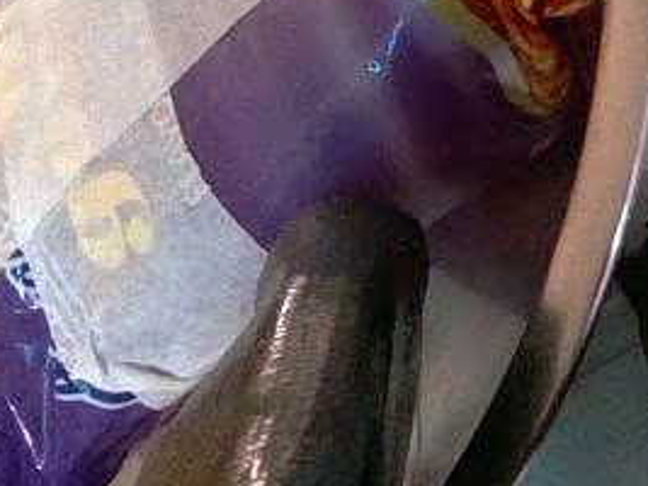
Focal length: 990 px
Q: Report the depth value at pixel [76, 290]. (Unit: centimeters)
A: Estimated at 13.0 cm.
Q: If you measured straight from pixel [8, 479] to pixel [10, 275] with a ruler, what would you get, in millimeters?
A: Close to 29 mm.
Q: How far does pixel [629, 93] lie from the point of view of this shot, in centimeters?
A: About 8.1 cm from the camera.
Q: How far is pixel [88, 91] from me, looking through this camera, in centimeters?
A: 12.9 cm from the camera.
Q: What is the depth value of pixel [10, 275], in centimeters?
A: Roughly 14.1 cm.
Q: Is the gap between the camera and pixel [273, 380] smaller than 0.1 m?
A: yes
